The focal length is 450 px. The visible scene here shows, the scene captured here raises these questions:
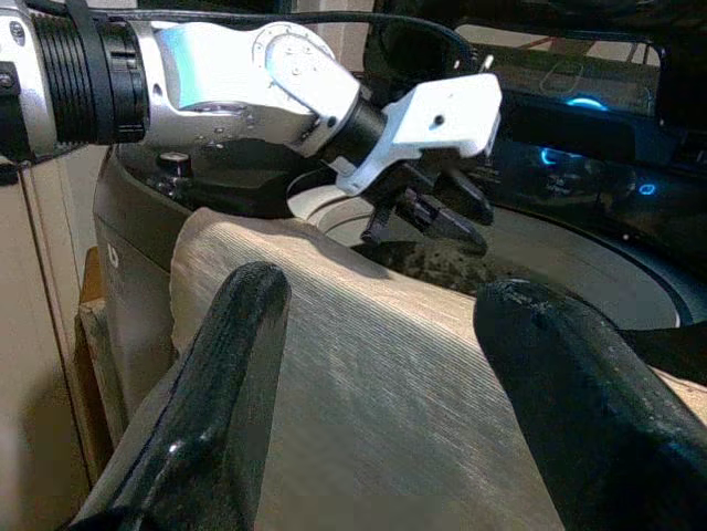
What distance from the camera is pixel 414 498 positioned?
241mm

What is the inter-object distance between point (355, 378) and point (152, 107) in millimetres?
176

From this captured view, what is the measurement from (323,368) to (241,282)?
179 millimetres

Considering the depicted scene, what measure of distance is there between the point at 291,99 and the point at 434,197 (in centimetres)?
12.4

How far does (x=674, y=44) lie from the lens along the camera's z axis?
1.420 feet

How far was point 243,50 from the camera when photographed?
0.23m

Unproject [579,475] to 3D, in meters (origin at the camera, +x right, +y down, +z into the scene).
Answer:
(0.035, 0.033, 0.069)

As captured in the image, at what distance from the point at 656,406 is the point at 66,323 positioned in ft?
2.65

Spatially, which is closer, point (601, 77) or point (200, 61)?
point (200, 61)

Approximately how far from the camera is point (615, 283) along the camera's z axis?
0.53m

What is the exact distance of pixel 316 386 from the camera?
10.40 inches

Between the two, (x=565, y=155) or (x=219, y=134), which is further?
(x=565, y=155)

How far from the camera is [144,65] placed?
22.1 centimetres

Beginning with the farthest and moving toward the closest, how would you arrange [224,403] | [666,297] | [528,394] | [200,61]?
[666,297] → [200,61] → [528,394] → [224,403]

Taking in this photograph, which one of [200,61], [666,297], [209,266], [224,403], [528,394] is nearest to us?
[224,403]

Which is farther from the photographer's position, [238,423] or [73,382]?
[73,382]

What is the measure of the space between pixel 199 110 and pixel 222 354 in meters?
0.20

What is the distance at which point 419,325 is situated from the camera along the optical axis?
22.3 cm

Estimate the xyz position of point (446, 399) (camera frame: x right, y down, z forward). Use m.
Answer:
(0.046, 0.068, 0.216)

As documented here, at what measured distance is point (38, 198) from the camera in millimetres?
606

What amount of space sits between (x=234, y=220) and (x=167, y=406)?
0.24 m

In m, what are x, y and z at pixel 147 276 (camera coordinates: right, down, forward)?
(-0.177, 0.015, 0.388)

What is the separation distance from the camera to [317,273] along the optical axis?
0.25 meters
